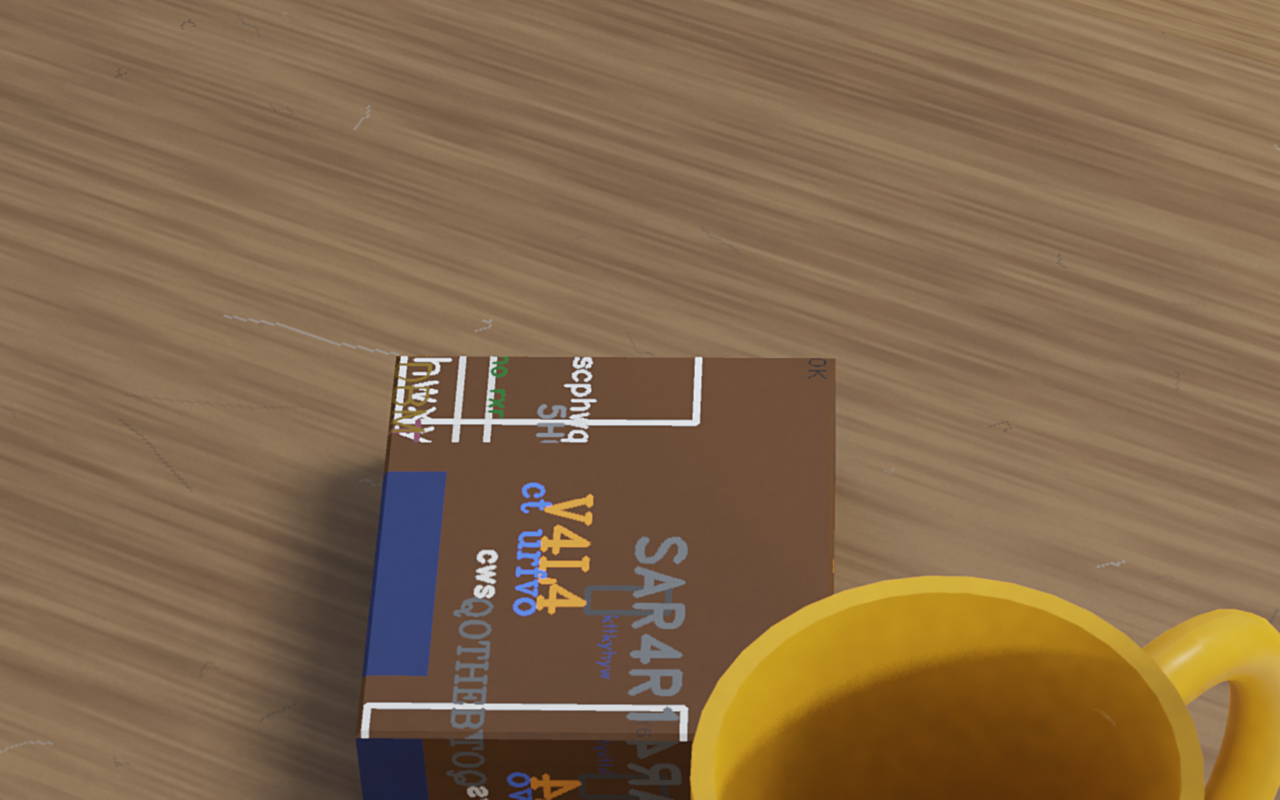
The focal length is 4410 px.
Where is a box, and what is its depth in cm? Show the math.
Pixel: (583, 565)
Edges: (372, 577), (833, 580)
Span in pixels = √((833 - 372)² + (580 - 577)²) = 461 px
True span ≈ 7.3 cm
Depth = focal length × true span / span in pixels = 4410 × 7.3 / 461 = 69.8 cm
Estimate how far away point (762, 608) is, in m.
0.693
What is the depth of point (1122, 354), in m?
0.765
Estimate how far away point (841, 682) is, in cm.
61.3
